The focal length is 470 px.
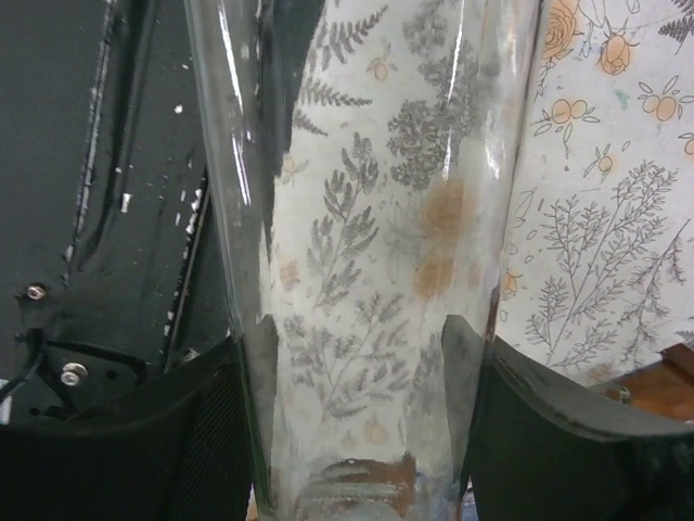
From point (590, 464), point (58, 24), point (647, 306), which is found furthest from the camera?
point (647, 306)

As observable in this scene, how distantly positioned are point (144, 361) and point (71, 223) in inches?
3.70

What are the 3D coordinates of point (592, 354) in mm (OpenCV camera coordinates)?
(166, 63, 307)

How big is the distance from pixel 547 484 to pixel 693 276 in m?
0.30

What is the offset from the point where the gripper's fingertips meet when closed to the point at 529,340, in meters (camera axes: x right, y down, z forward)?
(0.115, 0.032, 0.153)

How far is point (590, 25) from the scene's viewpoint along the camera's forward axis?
0.788 ft

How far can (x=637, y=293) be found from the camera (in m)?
0.29

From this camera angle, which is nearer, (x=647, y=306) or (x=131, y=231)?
(x=131, y=231)

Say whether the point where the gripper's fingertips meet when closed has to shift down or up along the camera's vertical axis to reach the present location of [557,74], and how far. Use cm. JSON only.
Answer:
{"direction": "up", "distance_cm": 12.0}

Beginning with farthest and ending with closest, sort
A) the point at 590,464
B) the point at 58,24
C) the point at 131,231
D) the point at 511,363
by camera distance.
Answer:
the point at 131,231, the point at 58,24, the point at 511,363, the point at 590,464

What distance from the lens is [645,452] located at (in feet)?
0.14

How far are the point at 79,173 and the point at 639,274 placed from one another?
33.5 centimetres

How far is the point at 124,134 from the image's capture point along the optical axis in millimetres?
253

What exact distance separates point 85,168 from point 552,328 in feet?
0.96

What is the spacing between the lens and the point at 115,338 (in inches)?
11.45

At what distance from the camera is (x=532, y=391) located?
0.269 ft

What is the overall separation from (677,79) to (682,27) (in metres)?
0.03

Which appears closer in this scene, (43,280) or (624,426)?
(624,426)

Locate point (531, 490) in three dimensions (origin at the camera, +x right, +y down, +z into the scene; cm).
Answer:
(2.9, 3.6, 7.1)

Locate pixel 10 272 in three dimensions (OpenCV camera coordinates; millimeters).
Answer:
(-191, 7, 272)

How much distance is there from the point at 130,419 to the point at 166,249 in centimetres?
22.0

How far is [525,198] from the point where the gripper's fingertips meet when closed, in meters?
0.17

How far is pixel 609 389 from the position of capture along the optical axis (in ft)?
0.97

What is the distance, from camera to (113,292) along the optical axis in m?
0.28

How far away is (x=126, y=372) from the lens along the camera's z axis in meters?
0.29

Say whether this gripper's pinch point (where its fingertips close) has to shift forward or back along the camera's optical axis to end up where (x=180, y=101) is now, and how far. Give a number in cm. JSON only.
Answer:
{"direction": "forward", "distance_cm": 9.9}
